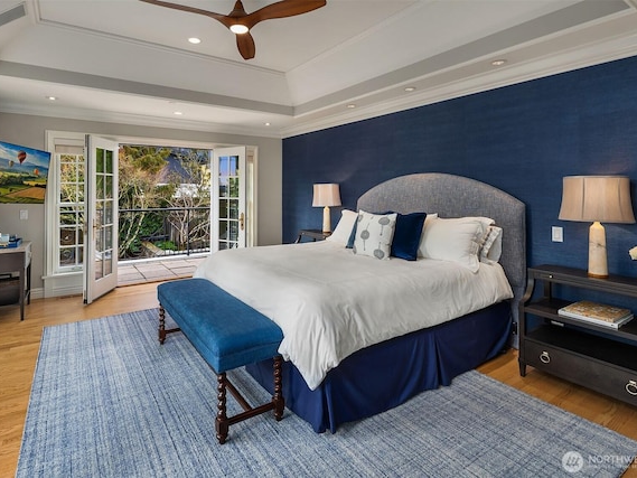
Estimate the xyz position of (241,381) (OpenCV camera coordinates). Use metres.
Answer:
(-0.59, 1.07, 2.83)

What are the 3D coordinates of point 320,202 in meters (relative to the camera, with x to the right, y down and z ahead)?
(0.03, -0.53, 5.38)

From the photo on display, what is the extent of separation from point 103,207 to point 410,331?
4428 millimetres

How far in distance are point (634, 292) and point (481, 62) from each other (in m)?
2.06

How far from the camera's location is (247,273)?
291cm

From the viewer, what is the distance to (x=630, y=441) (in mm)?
2184

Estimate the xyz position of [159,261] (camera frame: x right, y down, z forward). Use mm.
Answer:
(-3293, 463, 7696)

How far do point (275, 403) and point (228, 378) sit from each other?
2.37 feet

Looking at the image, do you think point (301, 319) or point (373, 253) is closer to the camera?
point (301, 319)

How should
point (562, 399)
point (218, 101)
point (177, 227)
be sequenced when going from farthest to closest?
point (177, 227) → point (218, 101) → point (562, 399)

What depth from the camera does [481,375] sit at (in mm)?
2968

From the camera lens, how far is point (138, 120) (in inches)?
208

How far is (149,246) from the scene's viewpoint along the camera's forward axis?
8.19 metres

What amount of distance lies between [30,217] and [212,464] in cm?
433

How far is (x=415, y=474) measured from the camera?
6.20ft

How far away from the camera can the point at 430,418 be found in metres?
2.38

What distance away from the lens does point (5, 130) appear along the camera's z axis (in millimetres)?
4424

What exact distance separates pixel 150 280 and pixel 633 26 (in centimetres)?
625

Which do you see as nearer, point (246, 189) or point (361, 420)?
point (361, 420)

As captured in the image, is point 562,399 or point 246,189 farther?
point 246,189

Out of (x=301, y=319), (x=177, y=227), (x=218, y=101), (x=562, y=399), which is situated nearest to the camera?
(x=301, y=319)

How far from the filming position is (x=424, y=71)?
3539 millimetres

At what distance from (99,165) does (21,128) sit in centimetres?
92
